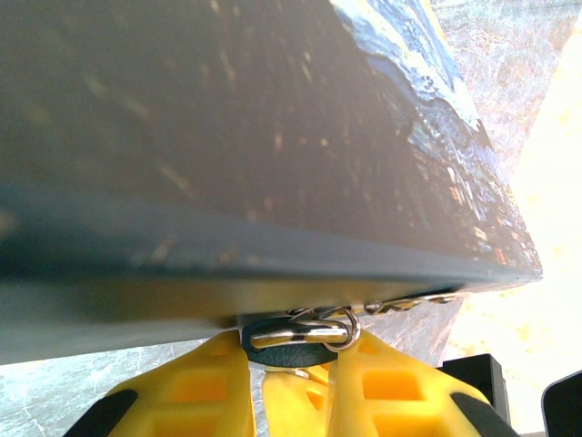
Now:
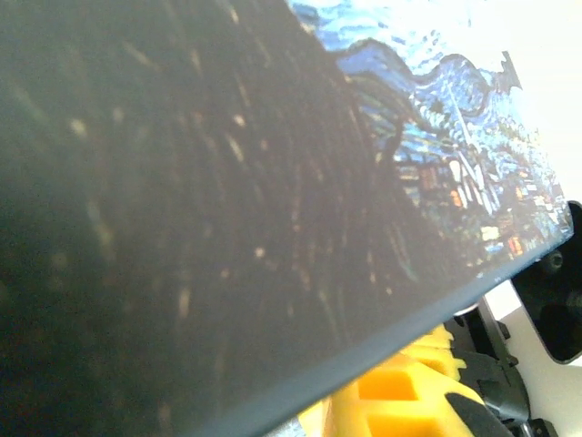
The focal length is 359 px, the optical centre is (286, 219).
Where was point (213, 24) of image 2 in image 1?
out of view
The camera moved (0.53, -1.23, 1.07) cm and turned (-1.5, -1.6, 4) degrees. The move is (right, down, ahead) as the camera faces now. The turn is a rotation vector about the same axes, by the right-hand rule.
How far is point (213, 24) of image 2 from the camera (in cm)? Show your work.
Same point in image 1: out of view, so can't triangulate
Depth ≈ 3.7 cm
